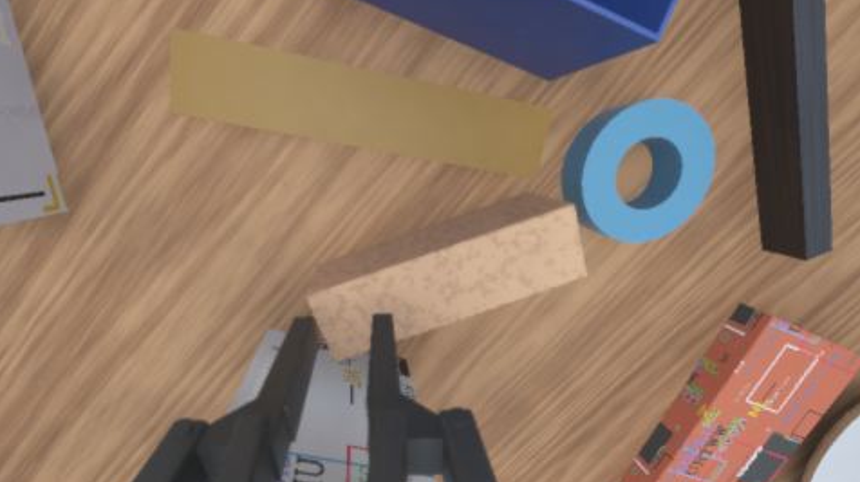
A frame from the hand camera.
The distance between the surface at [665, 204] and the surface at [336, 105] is 6.1in.
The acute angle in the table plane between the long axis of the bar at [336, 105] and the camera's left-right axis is 11°.
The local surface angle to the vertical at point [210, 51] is 90°.
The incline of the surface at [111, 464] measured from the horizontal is 0°.
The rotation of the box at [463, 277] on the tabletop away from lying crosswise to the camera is 17°.
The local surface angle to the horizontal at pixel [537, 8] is 90°.
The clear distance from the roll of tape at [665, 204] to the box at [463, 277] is 0.7in.
